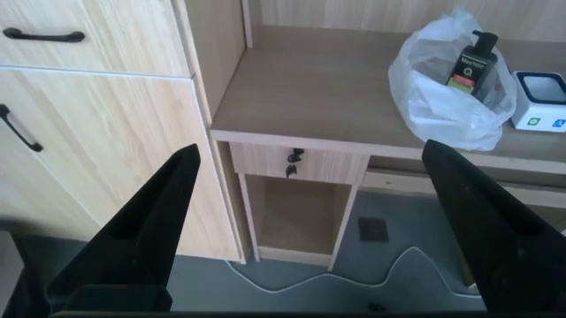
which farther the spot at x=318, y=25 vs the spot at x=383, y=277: the spot at x=383, y=277
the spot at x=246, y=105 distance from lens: 56.9 cm
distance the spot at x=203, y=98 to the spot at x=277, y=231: 60.3 cm
